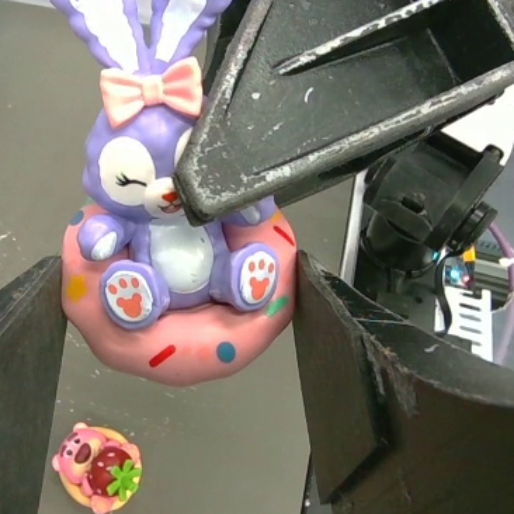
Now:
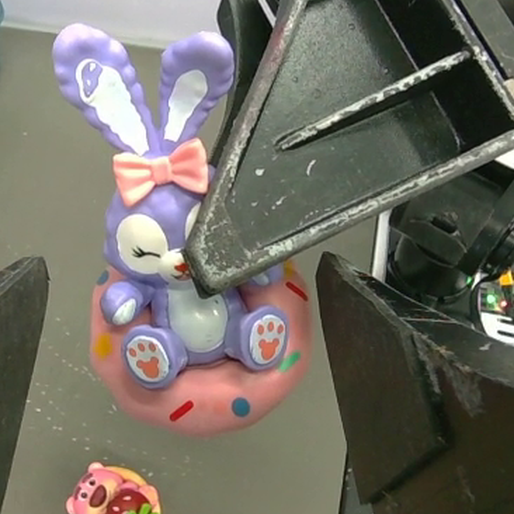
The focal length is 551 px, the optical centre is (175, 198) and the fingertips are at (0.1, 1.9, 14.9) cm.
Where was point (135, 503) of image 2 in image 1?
[118, 459]
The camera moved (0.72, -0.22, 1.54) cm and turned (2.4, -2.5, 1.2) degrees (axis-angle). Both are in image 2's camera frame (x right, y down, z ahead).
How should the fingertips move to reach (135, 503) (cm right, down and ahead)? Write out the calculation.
Match in image 1: (118, 459)
Lens distortion: small, but the parallax is too slight for a reliable depth
Depth ≈ 34.5 cm
Right of the camera ≈ -2.5 cm
Down from the camera ≈ 19.3 cm
Offset = (right, down, depth) − fingertips = (-2.5, 19.3, 34.5) − (0.1, 1.9, 14.9) = (-2.6, 17.4, 19.6) cm
Between the fingers? no
